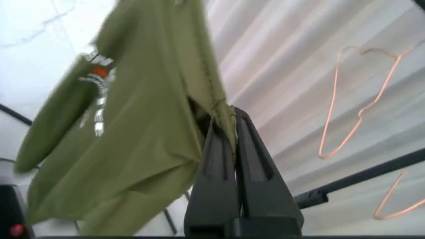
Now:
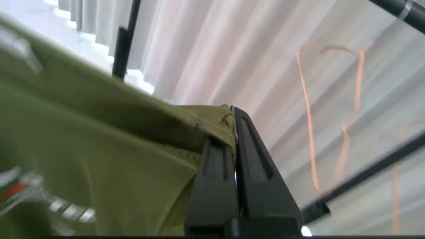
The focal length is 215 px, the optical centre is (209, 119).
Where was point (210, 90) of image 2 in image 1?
[246, 80]
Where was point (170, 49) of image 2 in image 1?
[220, 33]
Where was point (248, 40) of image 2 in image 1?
[296, 41]
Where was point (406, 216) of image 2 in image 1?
out of view
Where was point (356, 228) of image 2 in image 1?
out of view
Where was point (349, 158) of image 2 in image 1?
hidden
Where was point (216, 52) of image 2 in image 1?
[262, 45]
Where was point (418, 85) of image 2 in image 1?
out of view
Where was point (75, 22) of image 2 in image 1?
out of view
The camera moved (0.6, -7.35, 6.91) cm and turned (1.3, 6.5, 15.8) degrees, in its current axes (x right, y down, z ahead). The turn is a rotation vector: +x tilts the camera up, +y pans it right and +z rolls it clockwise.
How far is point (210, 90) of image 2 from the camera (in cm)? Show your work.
Match in image 1: (246, 80)
Lens distortion: small
With the camera's turn undone = (246, 80) rotated by (-1.3, -6.5, -15.8) degrees = (210, 80)
Shift in y = 80 - 90 = -10 px
Pixels from centre = 80 - 119 = -39 px
Depth = (focal length * move down - pixels from centre * move ahead) / shift = (215 * (-7.35) - (-39) * 6.91) / (-10) = (-1580.25 - (-269.49)) / (-10) = -1310.76 / (-10) = 131.1 cm
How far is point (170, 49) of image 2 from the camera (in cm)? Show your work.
Match in image 1: (220, 33)
Lens distortion: small
With the camera's turn undone = (220, 33) rotated by (-1.3, -6.5, -15.8) degrees = (173, 42)
Shift in y = 42 - 49 = -7 px, too small to triangulate
Estimated depth: about 134.7 cm
